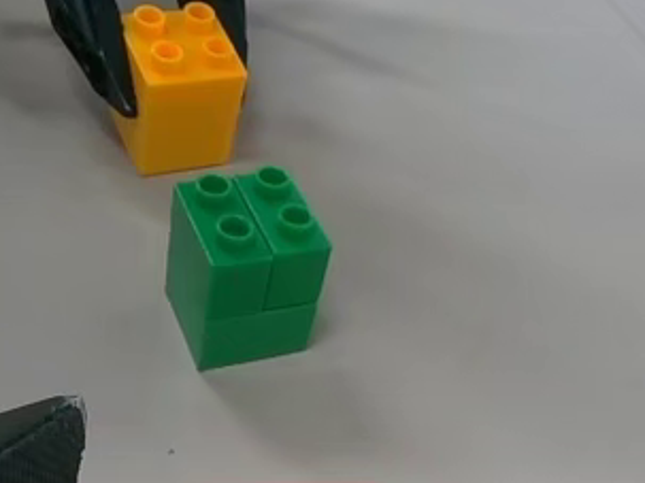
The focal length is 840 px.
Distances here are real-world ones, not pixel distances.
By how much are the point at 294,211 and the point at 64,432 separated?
12.5 cm

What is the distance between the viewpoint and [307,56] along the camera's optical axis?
1.100 ft

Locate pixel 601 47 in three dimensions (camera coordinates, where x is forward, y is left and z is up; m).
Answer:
(0.398, -0.127, 0.087)

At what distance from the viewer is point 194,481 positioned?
19.3cm

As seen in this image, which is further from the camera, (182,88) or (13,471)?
(182,88)

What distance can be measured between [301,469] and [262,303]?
4.2 cm

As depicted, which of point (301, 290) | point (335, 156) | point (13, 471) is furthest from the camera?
point (335, 156)

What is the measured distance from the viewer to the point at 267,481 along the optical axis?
0.197 m

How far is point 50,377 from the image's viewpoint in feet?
0.676

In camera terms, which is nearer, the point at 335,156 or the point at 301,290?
the point at 301,290

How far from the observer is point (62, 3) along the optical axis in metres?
0.257

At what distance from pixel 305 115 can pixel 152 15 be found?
2.72 inches

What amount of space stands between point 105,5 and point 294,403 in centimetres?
13.2

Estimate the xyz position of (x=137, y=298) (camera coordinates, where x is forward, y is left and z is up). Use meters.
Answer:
(0.231, 0.051, -0.016)

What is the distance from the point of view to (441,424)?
0.219m

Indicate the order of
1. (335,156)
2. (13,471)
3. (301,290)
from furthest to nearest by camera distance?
(335,156)
(301,290)
(13,471)

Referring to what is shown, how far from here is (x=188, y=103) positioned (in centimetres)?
25.3

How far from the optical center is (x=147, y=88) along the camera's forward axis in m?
0.245

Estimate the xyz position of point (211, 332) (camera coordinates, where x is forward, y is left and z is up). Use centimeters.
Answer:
(20.8, 2.8, -2.3)

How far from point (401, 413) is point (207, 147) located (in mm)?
106

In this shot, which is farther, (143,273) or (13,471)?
(143,273)

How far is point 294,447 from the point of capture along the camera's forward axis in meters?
0.206

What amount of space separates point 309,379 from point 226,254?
0.151 feet
